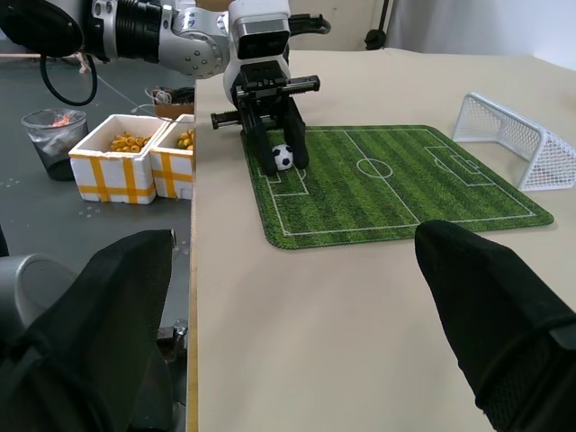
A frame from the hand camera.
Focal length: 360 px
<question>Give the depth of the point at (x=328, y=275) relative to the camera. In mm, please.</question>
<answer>approx. 218 millimetres</answer>
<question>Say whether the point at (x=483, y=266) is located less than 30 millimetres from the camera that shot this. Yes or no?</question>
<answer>no</answer>
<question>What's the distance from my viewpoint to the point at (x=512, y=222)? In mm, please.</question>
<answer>approx. 275 millimetres</answer>
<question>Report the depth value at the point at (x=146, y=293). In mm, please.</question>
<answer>approx. 79 millimetres</answer>
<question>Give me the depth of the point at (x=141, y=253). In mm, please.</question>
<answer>approx. 81 millimetres</answer>
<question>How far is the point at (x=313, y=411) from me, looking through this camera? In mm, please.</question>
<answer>approx. 150 millimetres</answer>
